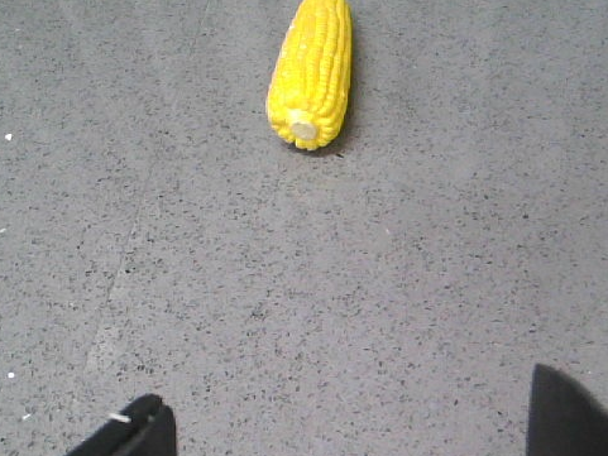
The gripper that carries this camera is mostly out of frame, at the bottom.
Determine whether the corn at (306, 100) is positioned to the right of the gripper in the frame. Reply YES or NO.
NO
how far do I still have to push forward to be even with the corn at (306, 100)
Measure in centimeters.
30.1 centimeters
